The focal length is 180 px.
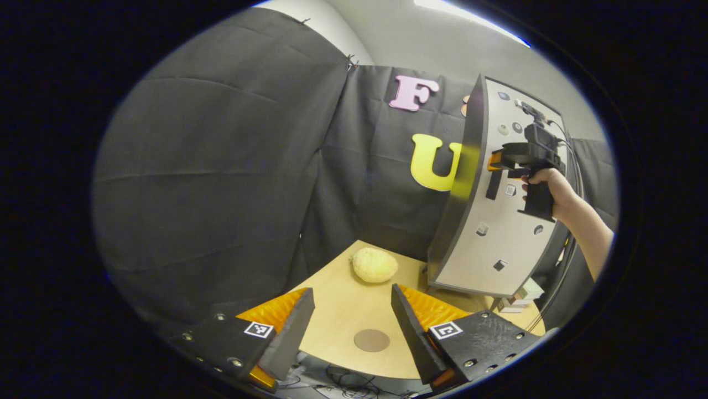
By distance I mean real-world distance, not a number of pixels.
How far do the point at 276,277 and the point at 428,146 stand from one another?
1280mm

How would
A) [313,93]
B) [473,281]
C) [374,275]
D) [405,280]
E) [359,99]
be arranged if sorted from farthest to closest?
1. [359,99]
2. [313,93]
3. [405,280]
4. [374,275]
5. [473,281]

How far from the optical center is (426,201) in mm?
888

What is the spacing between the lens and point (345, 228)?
1.06 m

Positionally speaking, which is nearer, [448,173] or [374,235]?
[448,173]

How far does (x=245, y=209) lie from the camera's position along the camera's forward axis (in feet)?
2.31

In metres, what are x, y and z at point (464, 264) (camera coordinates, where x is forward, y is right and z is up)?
(0.461, 0.365, -0.234)

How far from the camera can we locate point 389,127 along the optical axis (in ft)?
3.06

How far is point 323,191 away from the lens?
1.05 metres

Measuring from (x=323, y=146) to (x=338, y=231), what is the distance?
1.977 ft

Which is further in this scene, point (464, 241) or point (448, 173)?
point (448, 173)

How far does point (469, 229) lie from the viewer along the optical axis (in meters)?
0.45

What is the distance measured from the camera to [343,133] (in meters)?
0.99

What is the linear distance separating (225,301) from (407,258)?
1.11 m

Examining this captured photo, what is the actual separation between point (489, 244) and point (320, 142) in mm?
1000

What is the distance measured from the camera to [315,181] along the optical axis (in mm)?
1045

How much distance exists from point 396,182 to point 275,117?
723mm

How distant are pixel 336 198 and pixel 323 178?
15.6 centimetres

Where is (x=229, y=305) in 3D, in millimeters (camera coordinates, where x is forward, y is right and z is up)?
(662, -728, -687)

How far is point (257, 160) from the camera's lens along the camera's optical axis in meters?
0.68

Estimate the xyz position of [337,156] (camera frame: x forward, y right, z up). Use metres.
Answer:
(1.005, -0.093, 0.300)

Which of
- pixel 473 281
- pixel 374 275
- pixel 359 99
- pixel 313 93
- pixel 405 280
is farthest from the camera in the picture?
pixel 359 99
